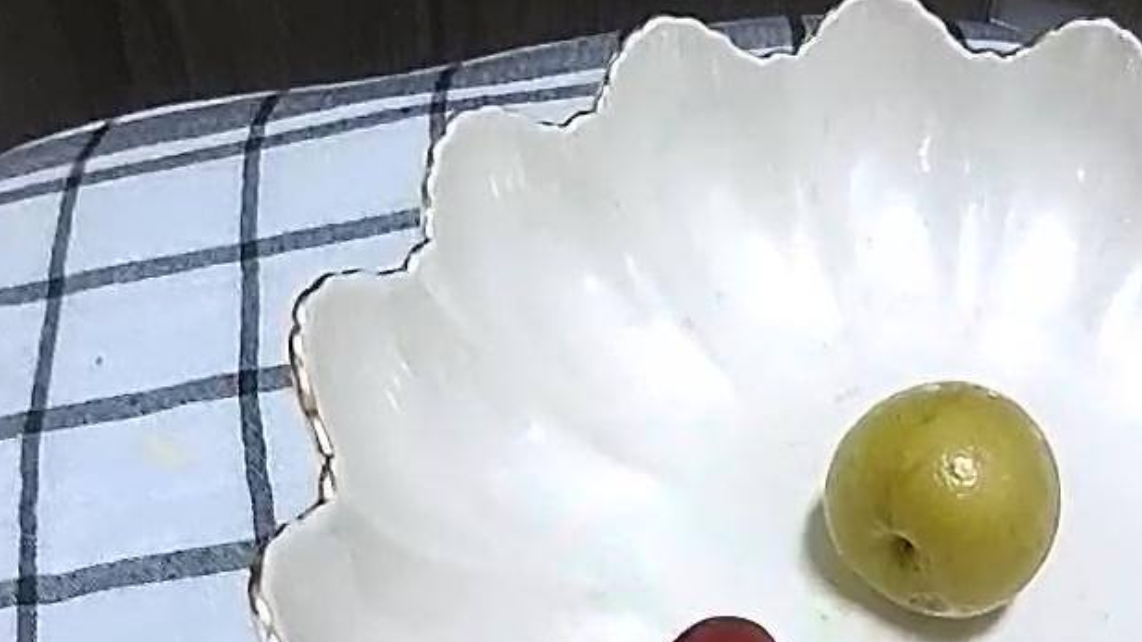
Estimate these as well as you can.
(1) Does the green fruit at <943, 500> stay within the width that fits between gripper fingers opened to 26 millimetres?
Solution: nope
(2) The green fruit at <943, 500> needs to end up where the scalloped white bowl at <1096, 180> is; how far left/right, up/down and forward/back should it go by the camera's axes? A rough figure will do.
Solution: right: 63 millimetres, up: 79 millimetres, forward: 81 millimetres
